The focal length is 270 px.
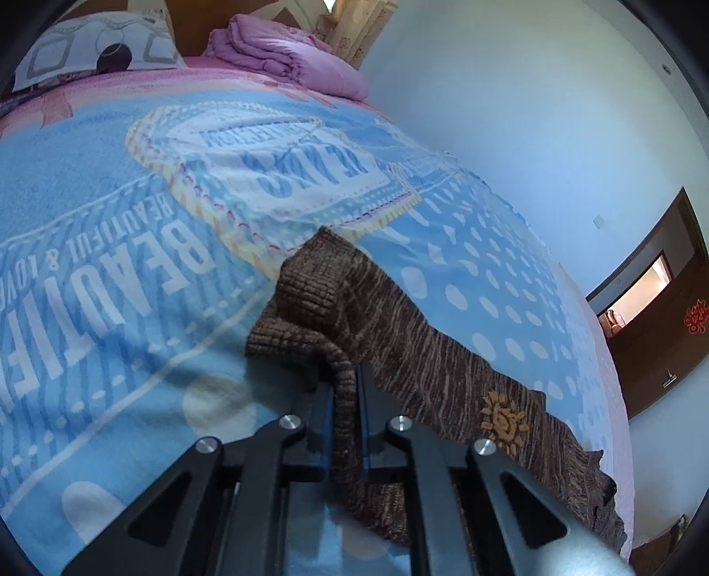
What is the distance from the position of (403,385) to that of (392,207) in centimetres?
19.2

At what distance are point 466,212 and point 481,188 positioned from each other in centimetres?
47.3

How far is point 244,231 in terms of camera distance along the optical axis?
148 millimetres

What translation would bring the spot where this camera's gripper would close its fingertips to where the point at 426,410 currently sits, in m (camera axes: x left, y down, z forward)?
(-0.045, 0.026, 0.010)

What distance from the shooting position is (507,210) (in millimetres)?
814

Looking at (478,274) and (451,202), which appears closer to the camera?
(478,274)

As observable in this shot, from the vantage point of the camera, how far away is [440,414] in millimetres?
146

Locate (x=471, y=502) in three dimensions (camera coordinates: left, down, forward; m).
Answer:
(-0.033, 0.053, 0.052)

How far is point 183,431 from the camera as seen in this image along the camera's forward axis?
7.7cm

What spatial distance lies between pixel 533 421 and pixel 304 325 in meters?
0.203

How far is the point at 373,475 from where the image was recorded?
62mm

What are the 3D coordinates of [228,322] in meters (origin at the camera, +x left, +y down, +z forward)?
(0.052, 0.009, 0.113)

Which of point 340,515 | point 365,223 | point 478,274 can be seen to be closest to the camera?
point 340,515

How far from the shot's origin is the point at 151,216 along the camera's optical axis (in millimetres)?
115

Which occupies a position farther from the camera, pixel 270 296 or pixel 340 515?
pixel 270 296

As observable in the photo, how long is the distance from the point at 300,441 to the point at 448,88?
81.92 inches

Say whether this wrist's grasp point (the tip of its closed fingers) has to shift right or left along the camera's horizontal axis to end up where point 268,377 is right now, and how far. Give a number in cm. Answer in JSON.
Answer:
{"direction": "left", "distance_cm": 3.4}

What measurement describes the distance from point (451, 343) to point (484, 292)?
0.366 feet

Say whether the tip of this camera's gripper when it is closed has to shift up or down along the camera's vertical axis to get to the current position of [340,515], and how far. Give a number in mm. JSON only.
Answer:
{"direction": "down", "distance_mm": 58}

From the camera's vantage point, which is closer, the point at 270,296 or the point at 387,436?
the point at 387,436

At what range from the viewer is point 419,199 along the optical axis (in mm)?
327

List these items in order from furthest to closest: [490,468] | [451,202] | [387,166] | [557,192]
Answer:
[557,192]
[451,202]
[387,166]
[490,468]

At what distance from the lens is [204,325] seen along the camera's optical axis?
105mm

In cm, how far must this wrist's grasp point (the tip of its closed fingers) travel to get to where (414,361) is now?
5.1

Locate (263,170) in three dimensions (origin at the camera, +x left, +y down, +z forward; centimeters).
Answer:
(6.8, -10.9, 19.7)

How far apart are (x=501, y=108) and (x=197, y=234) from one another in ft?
6.624

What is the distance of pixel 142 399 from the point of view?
7.1 centimetres
